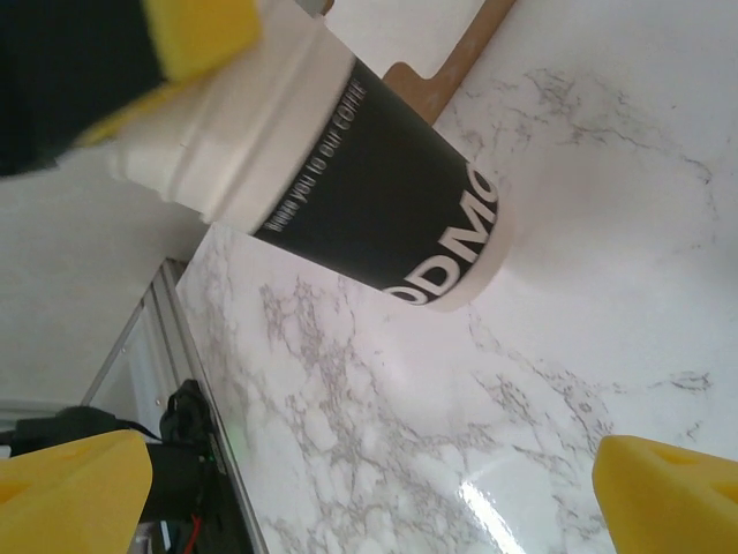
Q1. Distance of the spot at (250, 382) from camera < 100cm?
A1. yep

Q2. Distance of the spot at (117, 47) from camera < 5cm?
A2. nope

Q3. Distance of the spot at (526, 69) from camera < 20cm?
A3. nope

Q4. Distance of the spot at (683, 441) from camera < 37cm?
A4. yep

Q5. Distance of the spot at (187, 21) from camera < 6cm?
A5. nope

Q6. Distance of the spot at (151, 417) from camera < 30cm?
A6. nope

